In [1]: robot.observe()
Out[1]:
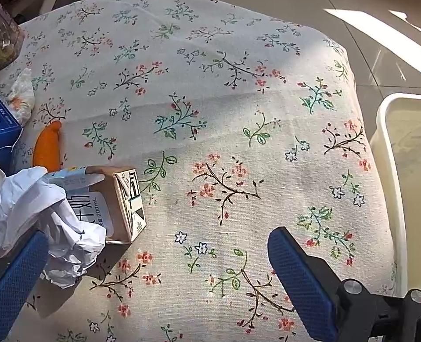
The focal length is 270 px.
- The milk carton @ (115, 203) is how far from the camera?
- Roughly 16.9 cm from the viewpoint.
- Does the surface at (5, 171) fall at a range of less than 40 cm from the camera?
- Yes
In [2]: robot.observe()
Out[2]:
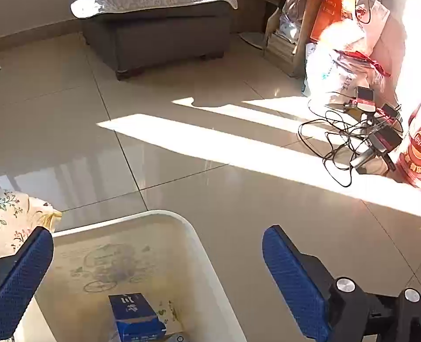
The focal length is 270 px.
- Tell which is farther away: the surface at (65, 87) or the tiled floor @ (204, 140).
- I think the surface at (65, 87).
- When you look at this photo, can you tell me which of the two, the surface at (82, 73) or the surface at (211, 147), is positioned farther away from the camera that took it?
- That would be the surface at (82, 73).
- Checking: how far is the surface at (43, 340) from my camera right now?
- 22.7 cm, roughly.
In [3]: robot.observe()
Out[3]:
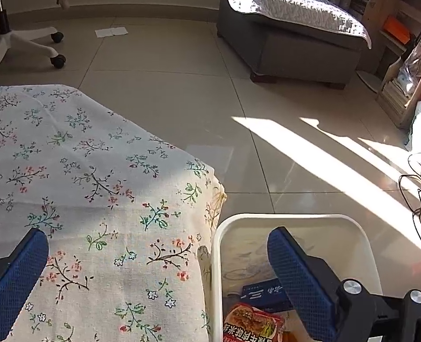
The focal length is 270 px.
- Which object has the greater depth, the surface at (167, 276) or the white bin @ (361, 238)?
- The white bin @ (361, 238) is more distant.
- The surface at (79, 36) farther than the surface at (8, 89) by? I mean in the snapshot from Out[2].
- Approximately 42.7 cm.
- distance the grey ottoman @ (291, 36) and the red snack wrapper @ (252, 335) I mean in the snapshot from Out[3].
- They're about 99.1 cm apart.
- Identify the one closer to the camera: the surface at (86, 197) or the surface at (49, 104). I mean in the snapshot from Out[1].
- Closer: the surface at (86, 197)
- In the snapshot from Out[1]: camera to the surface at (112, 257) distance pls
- That's 19.8 cm.
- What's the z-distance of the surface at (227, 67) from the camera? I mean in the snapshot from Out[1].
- I'd estimate 25.5 cm.
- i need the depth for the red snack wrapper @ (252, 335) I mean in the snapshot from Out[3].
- 33.8 cm.
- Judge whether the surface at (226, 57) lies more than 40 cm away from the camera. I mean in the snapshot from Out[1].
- No
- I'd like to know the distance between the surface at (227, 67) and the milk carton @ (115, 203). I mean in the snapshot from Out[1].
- Estimated: 17.0 cm.
